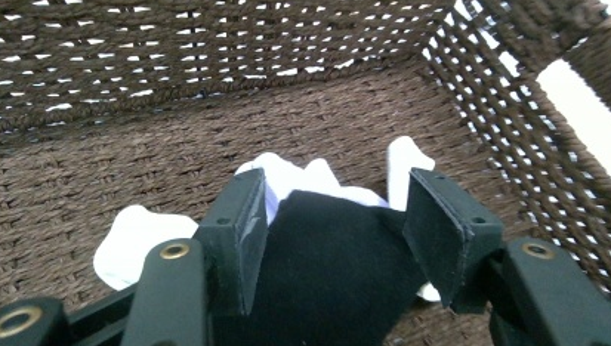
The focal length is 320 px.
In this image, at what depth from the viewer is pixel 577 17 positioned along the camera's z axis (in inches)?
6.60

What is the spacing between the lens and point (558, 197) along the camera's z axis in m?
0.210

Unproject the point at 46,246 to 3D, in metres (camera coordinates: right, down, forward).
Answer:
(-0.143, 0.040, 0.176)

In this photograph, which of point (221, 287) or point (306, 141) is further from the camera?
point (306, 141)

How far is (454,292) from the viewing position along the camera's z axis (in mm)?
76

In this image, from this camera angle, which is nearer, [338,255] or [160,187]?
[338,255]

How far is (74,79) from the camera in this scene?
0.607 ft

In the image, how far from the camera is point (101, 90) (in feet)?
0.660

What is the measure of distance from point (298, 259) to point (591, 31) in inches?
7.47

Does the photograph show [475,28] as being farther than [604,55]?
Yes

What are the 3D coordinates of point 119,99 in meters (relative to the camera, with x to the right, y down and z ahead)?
(-0.124, -0.049, 0.212)

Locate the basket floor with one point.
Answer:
[104, 173]

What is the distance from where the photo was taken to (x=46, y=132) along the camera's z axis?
201 millimetres

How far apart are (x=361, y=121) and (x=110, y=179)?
0.176 m

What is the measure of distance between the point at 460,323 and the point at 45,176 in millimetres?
268

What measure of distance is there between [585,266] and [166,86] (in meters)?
0.302

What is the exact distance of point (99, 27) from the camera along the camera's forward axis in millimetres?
161

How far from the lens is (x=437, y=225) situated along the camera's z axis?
8.4 cm

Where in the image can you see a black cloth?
(333, 284)
